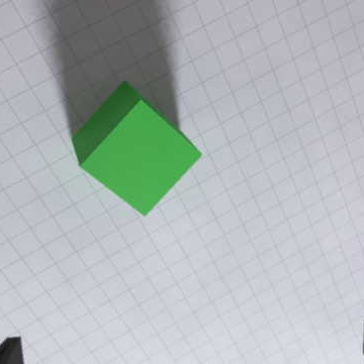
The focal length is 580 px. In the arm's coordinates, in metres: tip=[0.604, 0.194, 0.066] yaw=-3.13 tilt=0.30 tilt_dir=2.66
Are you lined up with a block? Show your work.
Block: pixel (134, 149)
Going straight down, the gripper lands at: (115, 172)
Error right in the picture ≈ 0.009 m
Error up in the picture ≈ 0.009 m
Picture right, in the arm's axes = (cos(yaw), sin(yaw)) = (cos(-3.13), sin(-3.13)) = (-1.000, -0.012)
Picture up, in the arm's axes = (-sin(yaw), cos(yaw)) = (0.012, -1.000)
Move = error right · picture right + error up · picture up = 0.009 · (-1.000, -0.012) + 0.009 · (0.012, -1.000) = (-0.009, -0.009) m
Goal = tip + move = (0.604, 0.194) + (-0.009, -0.009) = (0.595, 0.185) m
Distance to move = √((-0.009)² + (-0.009)²) = 0.013 m
Lined up (within 0.02 m)? 0.013 < 0.02, so yes
